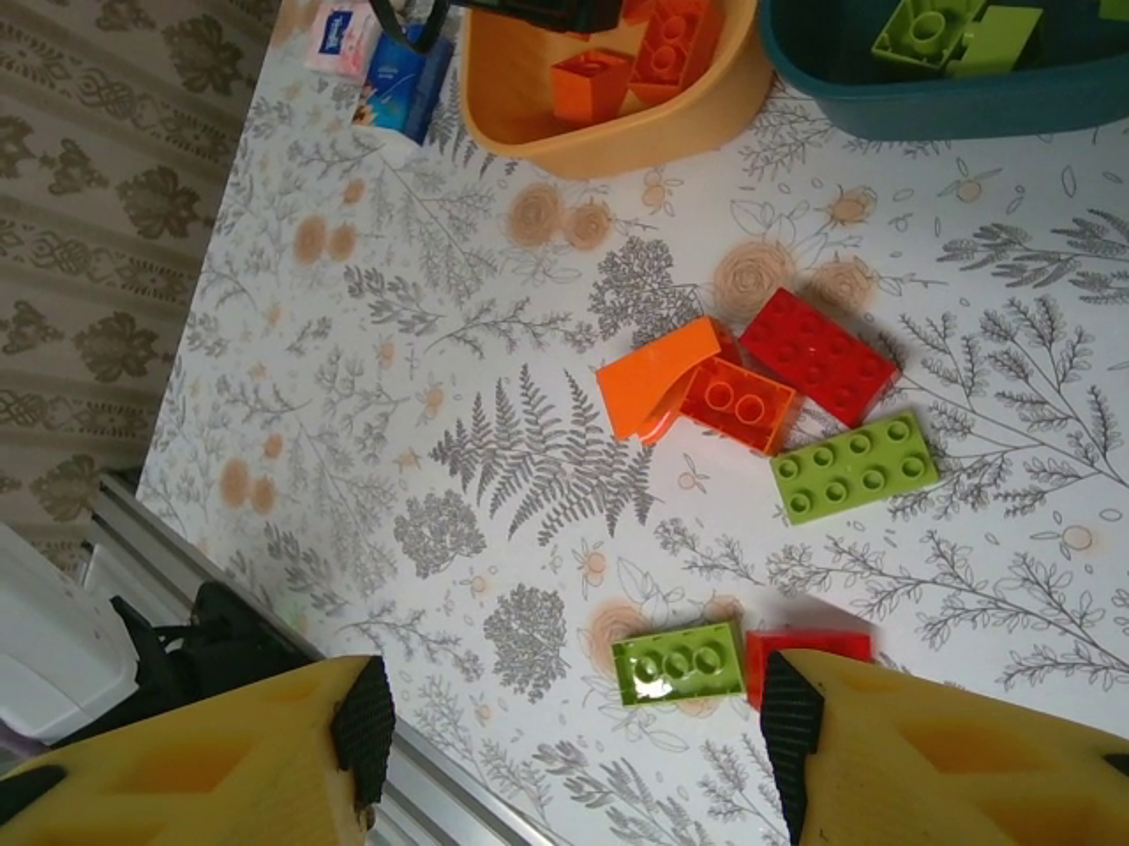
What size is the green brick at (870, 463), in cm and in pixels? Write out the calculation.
Actual size ≈ 6.1 cm
Endpoints: (782, 493), (924, 446)
Size in pixels = sqrt((924 - 782)^2 + (493 - 446)^2) = 150 px
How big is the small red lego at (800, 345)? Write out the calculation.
Actual size ≈ 6.4 cm
Endpoints: (756, 314), (876, 399)
Size in pixels = sqrt((876 - 756)^2 + (399 - 314)^2) = 147 px
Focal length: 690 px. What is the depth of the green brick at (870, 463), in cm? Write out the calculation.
Depth = focal length * actual size / size in pixels = 690 * 6.1 / 150 = 28.1 cm
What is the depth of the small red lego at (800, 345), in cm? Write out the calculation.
Depth = focal length * actual size / size in pixels = 690 * 6.4 / 147 = 30.0 cm
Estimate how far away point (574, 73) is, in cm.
37.1
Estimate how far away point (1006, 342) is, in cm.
27.8
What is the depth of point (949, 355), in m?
0.288
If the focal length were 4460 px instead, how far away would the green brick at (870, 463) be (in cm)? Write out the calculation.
Depth = focal length * actual size / size in pixels = 4460 * 6.1 / 150 = 181.4 cm
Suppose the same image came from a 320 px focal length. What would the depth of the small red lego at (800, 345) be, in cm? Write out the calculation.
Depth = focal length * actual size / size in pixels = 320 * 6.4 / 147 = 13.9 cm
